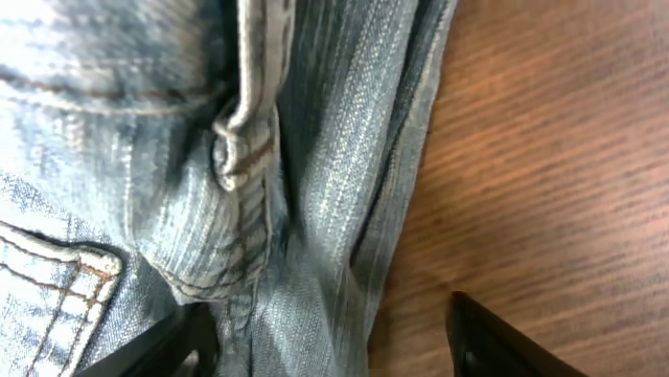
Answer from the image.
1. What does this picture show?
It shows a close view of folded, stitched denim fabric on a brown surface, with dark gripper tips at the bottom edge.
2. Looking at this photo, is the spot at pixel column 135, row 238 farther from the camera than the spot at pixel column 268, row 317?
No.
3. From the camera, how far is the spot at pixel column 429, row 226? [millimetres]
94
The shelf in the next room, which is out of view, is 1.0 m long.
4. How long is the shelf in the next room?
1.0 m
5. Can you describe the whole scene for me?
Faded blue-grey denim with folds and pale stitched seams fills the left side of the view. To the right is a brown surface with a streaky wood-grain pattern. Two dark, blurry gripper tips poke in from the bottom edge.
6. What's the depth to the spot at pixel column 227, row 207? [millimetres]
67
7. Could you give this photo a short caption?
A close-up of a faded denim garment lying on a brown wood-grain surface.
